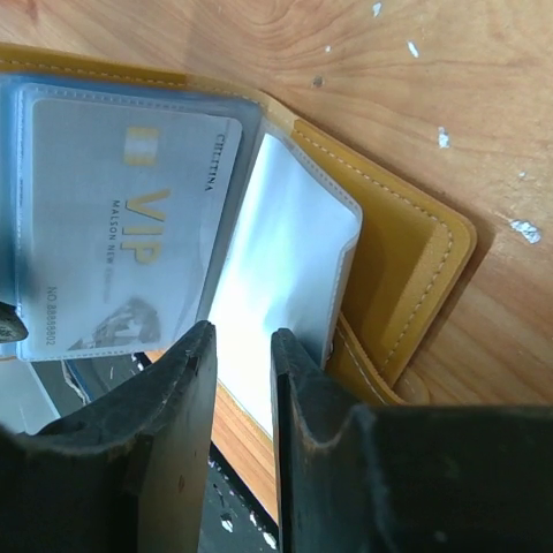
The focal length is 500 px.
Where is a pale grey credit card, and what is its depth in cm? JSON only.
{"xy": [129, 164], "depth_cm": 13.4}
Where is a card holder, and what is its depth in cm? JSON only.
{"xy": [415, 244], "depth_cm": 11.5}
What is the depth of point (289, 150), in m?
0.136
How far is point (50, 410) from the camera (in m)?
0.359
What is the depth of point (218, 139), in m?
0.140
